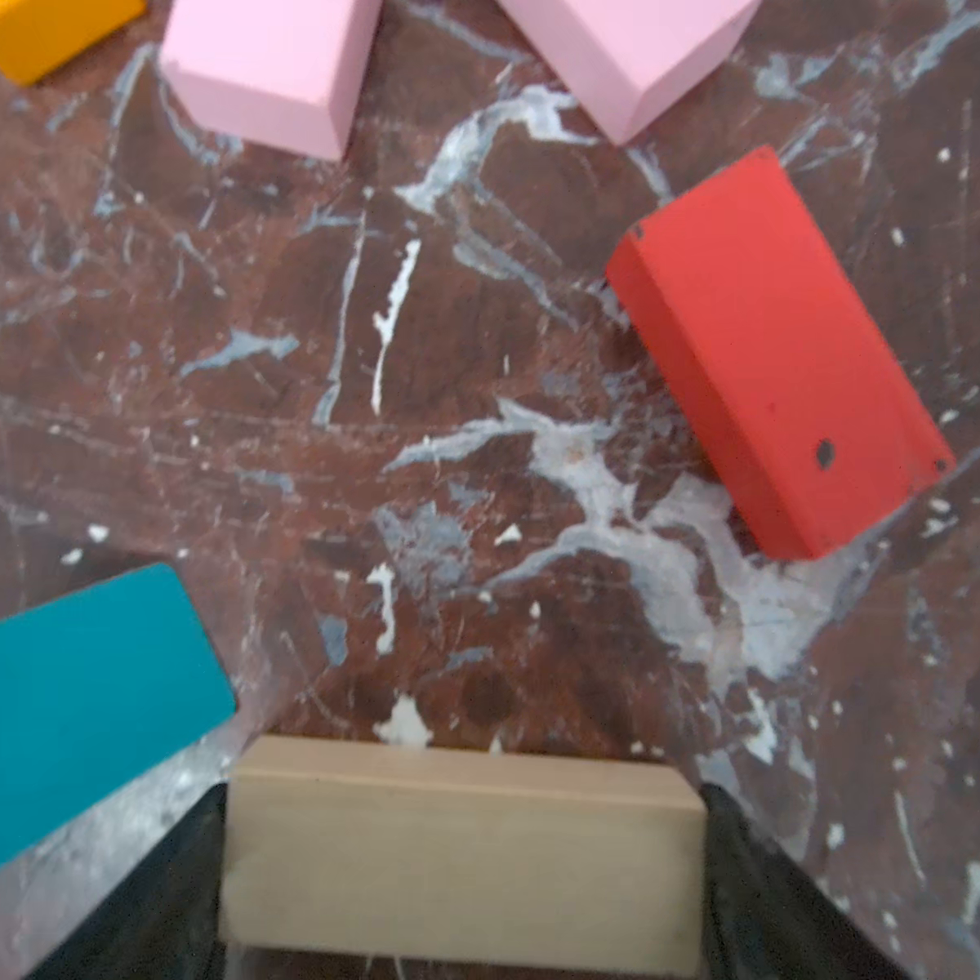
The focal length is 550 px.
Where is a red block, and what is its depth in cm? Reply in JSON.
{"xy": [821, 440], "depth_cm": 9.1}
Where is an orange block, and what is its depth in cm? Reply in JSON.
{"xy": [32, 35], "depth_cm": 9.9}
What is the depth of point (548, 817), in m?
0.084
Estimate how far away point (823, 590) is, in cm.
10.4
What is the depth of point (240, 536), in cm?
10.3
